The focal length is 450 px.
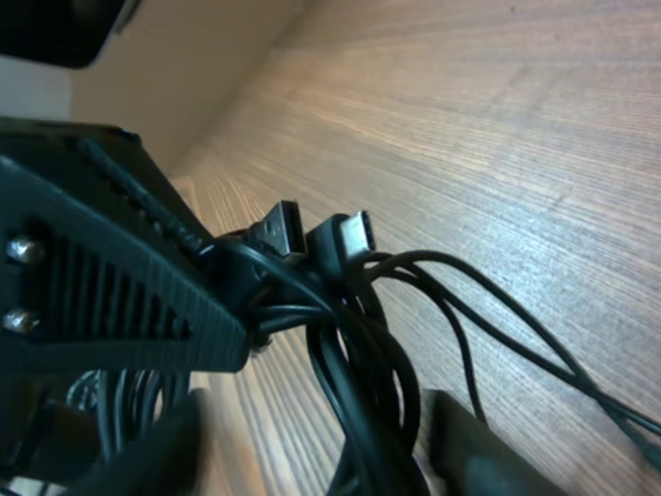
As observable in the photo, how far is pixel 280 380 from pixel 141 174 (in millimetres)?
236

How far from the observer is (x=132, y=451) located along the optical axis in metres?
0.068

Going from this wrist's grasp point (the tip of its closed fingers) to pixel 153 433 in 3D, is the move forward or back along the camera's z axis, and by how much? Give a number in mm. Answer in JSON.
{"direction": "back", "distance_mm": 20}

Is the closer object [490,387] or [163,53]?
[490,387]

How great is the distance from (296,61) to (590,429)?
2.109 feet

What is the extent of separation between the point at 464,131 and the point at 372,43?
25.9cm

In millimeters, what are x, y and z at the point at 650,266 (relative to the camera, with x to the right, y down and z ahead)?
(146, 8, 205)

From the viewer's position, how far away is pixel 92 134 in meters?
0.129

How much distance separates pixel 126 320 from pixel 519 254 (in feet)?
0.697

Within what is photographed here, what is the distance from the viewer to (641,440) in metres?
0.174

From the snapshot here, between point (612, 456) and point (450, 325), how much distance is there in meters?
0.099

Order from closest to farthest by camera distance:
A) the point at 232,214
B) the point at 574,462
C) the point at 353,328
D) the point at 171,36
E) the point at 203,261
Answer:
the point at 353,328
the point at 203,261
the point at 574,462
the point at 232,214
the point at 171,36

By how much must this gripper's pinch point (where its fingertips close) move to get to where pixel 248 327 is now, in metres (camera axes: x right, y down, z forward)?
(-0.018, -0.015, 0.015)

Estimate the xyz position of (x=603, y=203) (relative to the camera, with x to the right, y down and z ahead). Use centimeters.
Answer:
(14.4, -2.4, 23.6)

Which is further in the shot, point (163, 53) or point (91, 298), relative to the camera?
point (163, 53)

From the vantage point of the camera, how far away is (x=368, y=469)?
91mm

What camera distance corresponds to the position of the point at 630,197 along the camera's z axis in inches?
8.99

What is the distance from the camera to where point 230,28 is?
79.0 cm

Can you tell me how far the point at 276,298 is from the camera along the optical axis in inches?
4.29

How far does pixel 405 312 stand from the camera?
286mm

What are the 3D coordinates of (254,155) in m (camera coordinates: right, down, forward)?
(-0.104, -0.126, 0.603)

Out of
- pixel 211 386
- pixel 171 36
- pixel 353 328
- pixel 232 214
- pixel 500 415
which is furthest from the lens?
pixel 171 36

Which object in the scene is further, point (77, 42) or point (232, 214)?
point (232, 214)

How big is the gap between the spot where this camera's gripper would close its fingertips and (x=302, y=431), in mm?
214

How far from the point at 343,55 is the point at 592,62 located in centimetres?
34.9

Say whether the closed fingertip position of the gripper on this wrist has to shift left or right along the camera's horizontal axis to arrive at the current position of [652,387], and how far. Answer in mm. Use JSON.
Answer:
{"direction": "right", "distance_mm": 132}

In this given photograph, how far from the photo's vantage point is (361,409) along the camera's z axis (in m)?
0.094
